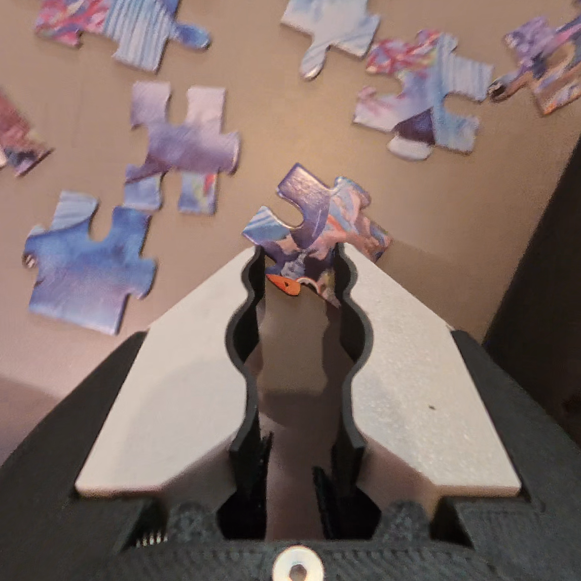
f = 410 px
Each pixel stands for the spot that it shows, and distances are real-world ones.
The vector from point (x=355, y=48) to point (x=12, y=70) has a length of 13 cm.
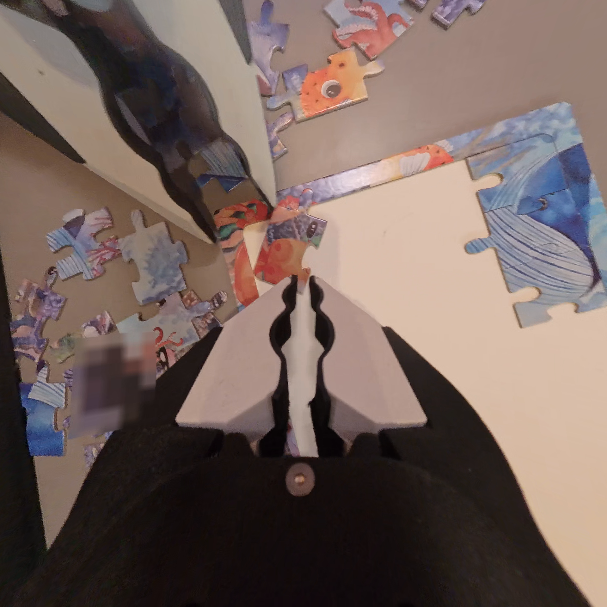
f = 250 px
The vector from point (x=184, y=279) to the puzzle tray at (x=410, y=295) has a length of 14 cm.
